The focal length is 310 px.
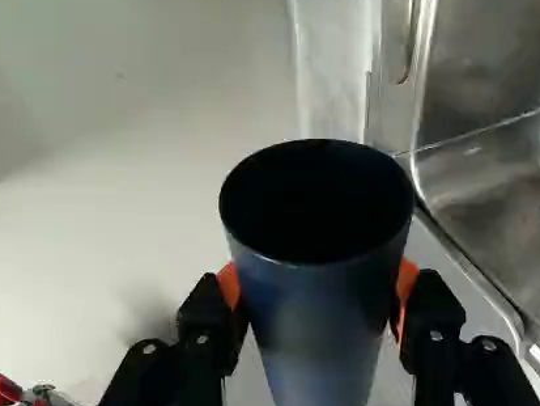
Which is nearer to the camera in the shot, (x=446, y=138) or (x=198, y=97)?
(x=446, y=138)

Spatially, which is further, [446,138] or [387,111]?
[387,111]

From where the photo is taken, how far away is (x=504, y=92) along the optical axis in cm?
32.8

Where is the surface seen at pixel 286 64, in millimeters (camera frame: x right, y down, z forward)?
(24, -186, 425)

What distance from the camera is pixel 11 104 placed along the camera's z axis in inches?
15.18

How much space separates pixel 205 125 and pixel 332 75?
18.7cm

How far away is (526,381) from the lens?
0.307 feet

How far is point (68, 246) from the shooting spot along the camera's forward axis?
1.690ft

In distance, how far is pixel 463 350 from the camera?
0.11 m

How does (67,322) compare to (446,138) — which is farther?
(67,322)

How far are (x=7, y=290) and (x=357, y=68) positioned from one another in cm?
62.1

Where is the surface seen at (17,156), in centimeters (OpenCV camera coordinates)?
(-30.0, -5.6, 42.1)

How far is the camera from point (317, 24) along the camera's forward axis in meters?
0.38

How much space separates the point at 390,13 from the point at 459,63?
0.296 ft

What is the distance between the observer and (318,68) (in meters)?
0.41

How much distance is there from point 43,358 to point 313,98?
693mm

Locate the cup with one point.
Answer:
(322, 311)

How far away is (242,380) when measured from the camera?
0.47 m
